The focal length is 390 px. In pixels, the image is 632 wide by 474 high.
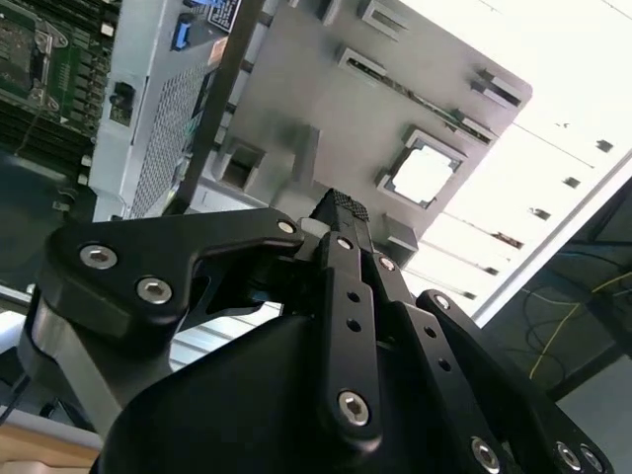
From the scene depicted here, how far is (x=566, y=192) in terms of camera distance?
0.376 metres

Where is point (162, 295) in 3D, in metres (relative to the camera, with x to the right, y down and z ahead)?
(-0.028, 0.011, 0.073)

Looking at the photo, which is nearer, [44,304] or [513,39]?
[44,304]

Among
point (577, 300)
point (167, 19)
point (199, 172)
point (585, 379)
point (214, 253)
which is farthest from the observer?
point (585, 379)

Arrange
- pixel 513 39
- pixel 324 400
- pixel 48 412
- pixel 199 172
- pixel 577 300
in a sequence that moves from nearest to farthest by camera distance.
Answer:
pixel 324 400 → pixel 513 39 → pixel 199 172 → pixel 577 300 → pixel 48 412

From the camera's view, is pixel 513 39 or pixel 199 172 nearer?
pixel 513 39

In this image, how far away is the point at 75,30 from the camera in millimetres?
302

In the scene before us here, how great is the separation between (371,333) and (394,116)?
0.287 m

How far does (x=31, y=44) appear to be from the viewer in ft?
1.007

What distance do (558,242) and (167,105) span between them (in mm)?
394

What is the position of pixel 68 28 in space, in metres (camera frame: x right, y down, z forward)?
(-0.192, -0.161, 0.302)

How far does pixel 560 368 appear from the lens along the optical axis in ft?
5.496

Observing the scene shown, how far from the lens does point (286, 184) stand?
0.787ft

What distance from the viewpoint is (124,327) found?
6.7 centimetres

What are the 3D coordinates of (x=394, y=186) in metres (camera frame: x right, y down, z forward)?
(0.074, -0.044, 0.360)

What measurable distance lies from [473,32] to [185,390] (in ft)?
1.116

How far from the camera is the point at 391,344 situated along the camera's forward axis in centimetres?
9.8

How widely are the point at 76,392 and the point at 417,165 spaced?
12.55 inches

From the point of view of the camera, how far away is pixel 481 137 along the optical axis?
12.89 inches

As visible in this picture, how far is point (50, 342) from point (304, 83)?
0.970 ft

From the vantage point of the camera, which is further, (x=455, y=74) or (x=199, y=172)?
(x=199, y=172)

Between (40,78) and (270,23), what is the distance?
195 millimetres

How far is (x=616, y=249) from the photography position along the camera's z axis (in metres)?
1.303
